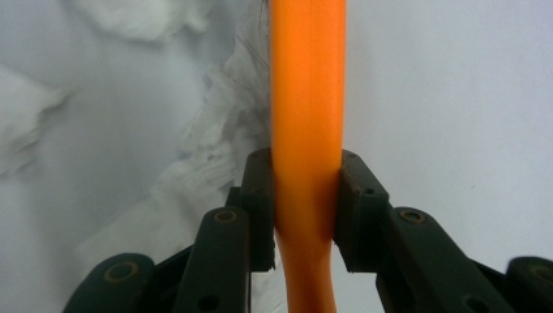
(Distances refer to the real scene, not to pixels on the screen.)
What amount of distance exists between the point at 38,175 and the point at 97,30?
2.91 inches

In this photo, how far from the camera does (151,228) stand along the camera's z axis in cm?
14.0

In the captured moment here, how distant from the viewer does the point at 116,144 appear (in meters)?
0.139

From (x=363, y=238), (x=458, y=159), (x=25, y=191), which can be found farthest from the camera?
(x=458, y=159)

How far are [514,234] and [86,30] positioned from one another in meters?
0.290

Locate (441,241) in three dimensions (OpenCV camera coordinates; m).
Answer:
(0.036, 0.019, 0.062)

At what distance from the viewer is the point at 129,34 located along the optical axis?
0.139m

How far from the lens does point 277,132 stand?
0.088 meters

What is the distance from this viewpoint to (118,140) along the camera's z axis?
0.456ft

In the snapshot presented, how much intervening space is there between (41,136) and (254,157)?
0.348 ft

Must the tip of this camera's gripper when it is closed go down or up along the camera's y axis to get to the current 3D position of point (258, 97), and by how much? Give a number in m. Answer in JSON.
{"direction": "up", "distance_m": 0.038}

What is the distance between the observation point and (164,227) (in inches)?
5.54

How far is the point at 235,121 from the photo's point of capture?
14.9 cm

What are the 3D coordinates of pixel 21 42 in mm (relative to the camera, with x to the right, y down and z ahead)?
(-116, -52, 129)

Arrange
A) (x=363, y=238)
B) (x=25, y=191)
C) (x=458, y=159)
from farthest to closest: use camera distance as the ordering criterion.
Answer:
(x=458, y=159) → (x=25, y=191) → (x=363, y=238)

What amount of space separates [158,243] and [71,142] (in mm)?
63

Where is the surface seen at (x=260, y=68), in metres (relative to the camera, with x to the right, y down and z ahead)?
(-0.008, -0.047, 0.151)

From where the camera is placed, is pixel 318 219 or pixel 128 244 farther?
pixel 128 244

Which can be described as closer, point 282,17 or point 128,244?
point 282,17

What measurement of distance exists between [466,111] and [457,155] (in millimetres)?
30

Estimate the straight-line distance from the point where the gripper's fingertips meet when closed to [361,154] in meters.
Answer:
0.070

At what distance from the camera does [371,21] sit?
0.166 meters

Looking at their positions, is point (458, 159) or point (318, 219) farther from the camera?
point (458, 159)

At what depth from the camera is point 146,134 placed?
0.465 feet

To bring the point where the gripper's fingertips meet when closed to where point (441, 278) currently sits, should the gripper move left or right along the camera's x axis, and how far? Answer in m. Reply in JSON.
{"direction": "right", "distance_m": 0.021}

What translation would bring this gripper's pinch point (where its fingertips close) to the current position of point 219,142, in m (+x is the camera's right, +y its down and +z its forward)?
(-0.038, -0.013, 0.035)

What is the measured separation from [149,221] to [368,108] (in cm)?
13.5
